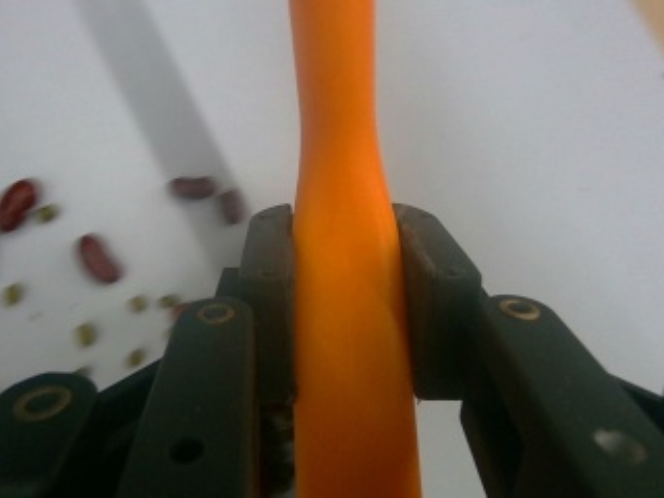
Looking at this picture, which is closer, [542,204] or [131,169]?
[131,169]

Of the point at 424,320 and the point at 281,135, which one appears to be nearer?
the point at 424,320

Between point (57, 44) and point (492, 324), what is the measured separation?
14.9 centimetres

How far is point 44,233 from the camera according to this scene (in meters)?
0.124

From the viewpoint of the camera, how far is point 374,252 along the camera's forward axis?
0.268 feet

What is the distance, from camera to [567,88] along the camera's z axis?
0.206m

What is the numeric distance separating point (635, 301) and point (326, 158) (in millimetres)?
173

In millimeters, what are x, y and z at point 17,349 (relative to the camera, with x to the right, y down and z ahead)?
(-85, 27, 117)

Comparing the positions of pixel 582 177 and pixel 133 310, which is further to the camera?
pixel 582 177

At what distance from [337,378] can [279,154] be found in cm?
9.6

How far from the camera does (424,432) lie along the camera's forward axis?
0.151 meters

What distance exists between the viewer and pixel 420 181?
0.559 feet

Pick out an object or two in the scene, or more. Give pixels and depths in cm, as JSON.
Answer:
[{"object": "orange handle", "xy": [339, 208], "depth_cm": 8.2}]

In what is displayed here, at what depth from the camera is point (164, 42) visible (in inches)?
5.81

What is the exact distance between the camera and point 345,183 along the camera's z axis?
0.082m

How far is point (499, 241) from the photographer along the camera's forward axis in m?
0.177

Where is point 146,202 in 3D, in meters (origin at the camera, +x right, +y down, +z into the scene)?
(-0.057, -0.014, 0.136)
